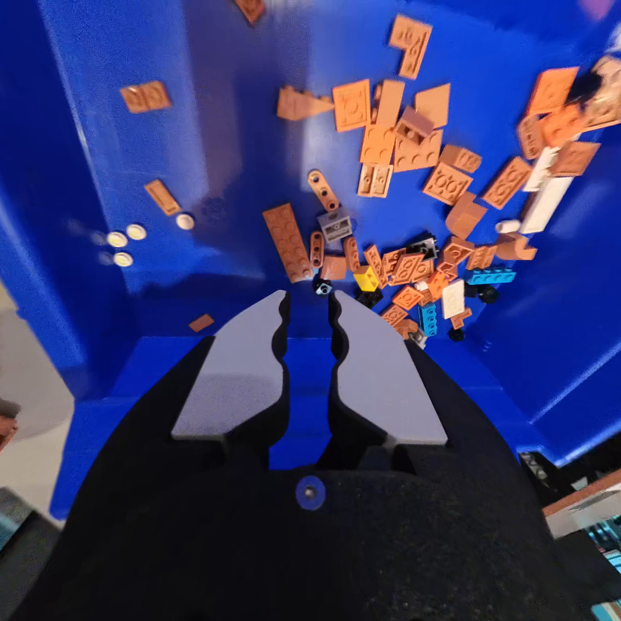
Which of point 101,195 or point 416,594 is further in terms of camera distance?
point 101,195

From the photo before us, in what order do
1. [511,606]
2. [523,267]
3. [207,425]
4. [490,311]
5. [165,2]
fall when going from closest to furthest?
[511,606], [207,425], [165,2], [523,267], [490,311]

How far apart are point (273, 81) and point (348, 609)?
0.16m

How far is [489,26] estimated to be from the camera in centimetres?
11.2

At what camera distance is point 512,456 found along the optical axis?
6.1 centimetres

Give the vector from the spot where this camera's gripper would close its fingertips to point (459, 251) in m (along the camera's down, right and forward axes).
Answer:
(-0.031, 0.099, 0.029)

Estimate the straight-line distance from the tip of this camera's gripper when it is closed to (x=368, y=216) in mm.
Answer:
60

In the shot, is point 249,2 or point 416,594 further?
point 249,2

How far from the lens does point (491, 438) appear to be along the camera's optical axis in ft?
0.21

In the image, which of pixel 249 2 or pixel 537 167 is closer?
pixel 249 2

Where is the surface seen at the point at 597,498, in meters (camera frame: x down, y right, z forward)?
(0.839, 1.277, 1.160)

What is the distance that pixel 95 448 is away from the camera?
0.430 feet

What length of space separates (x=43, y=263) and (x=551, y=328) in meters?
0.27

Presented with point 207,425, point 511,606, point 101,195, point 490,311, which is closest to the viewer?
point 511,606

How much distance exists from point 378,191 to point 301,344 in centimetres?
11.9

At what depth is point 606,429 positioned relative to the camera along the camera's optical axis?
0.15m

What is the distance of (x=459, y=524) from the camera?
46mm

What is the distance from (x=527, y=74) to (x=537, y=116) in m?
0.02

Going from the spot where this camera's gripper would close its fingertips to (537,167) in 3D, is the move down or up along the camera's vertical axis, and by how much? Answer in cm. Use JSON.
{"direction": "up", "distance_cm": 7.3}

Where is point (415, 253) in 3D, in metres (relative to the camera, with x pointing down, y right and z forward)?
(-0.036, 0.067, 0.166)

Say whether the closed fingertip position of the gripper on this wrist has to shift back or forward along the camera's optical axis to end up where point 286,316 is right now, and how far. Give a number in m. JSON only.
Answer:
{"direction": "back", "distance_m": 0.022}

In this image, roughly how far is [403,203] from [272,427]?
5.58 inches

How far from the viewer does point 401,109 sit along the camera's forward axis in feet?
0.41

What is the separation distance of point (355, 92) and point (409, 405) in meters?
0.13

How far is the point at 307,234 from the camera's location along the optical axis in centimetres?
15.7

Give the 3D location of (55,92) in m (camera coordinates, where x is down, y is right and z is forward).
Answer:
(-0.084, -0.099, 0.101)

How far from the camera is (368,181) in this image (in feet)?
0.46
